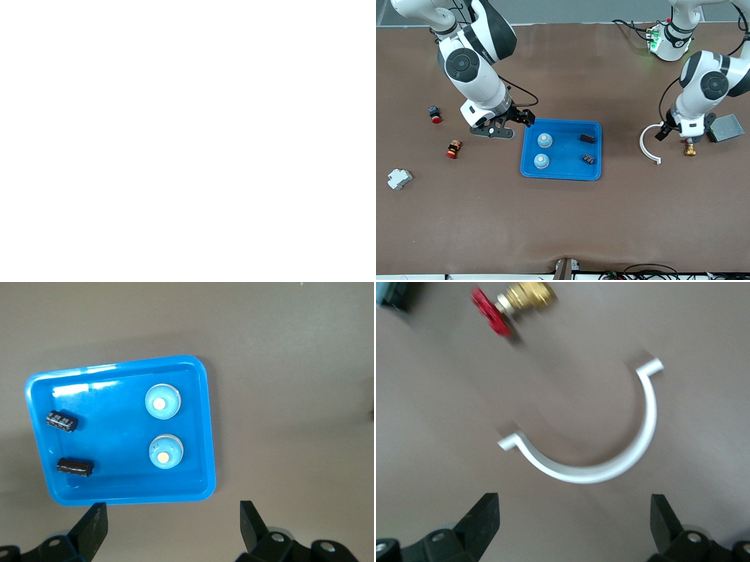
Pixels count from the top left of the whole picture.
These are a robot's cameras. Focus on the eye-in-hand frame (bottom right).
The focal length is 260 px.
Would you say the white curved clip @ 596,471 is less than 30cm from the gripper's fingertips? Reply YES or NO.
YES.
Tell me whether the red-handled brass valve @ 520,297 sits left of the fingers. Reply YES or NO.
YES.
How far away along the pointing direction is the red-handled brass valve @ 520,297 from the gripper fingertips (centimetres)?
~10.7cm.
